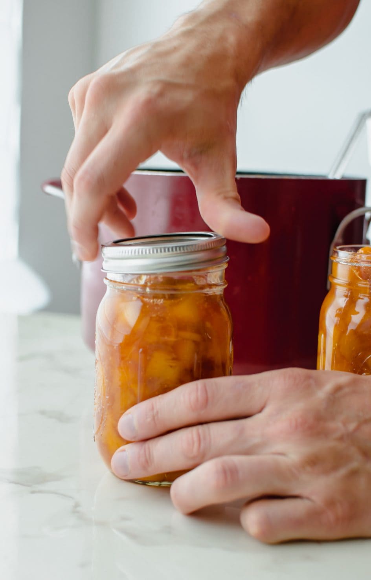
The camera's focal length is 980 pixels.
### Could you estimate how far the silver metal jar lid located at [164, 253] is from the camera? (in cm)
Its depth is about 55.2 centimeters.

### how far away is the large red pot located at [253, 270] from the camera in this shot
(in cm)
Roughly 72.6 centimeters.

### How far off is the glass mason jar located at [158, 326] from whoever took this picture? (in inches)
The camera is 22.0 inches from the glass mason jar located at [158, 326].

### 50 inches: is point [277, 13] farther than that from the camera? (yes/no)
no

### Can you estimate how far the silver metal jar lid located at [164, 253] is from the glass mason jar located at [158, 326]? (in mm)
That's roughly 42 millimeters.

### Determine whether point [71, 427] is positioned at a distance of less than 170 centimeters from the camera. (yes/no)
yes

